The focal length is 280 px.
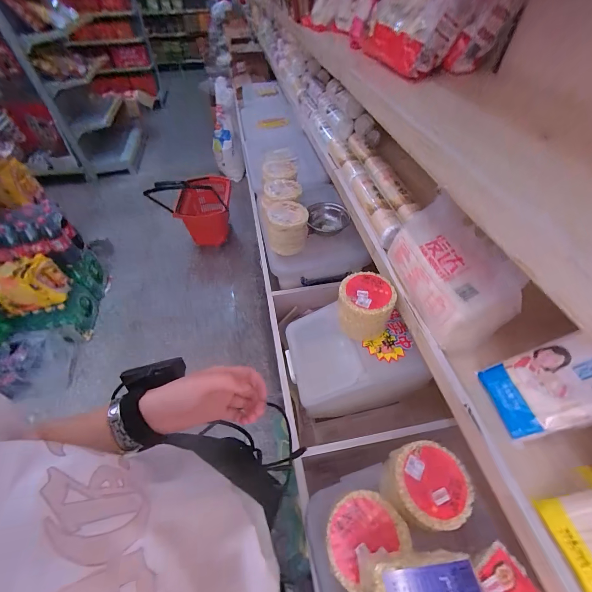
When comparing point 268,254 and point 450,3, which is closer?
point 450,3

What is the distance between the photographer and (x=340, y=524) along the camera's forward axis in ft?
1.32

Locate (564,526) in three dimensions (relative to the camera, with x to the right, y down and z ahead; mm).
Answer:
(323, 276, 342)

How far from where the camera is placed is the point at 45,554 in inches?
5.87

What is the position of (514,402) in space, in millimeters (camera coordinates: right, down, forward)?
(329, 160, 428)

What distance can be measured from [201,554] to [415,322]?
1.530 ft

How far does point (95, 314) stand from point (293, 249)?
56.05 inches

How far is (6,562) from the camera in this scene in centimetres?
13.8

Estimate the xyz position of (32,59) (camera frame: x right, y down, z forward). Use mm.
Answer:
(-1538, -1381, 1659)

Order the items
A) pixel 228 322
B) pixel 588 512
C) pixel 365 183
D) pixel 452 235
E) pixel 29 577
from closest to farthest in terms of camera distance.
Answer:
pixel 29 577 → pixel 588 512 → pixel 452 235 → pixel 365 183 → pixel 228 322

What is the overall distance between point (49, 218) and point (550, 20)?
1863mm

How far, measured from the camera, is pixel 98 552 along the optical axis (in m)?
0.17

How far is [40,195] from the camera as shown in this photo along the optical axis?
143.0 cm

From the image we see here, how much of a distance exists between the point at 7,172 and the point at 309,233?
1.50 m

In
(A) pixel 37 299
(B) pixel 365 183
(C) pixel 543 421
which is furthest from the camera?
(A) pixel 37 299

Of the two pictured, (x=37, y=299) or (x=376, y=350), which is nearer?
(x=376, y=350)

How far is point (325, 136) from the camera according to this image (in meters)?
1.05

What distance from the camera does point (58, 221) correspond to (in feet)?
4.47

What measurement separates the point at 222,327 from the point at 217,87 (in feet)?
6.35

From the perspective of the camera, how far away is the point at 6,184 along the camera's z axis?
1.34m

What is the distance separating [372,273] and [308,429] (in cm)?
46.0

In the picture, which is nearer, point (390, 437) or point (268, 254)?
point (390, 437)

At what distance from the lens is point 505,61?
648mm
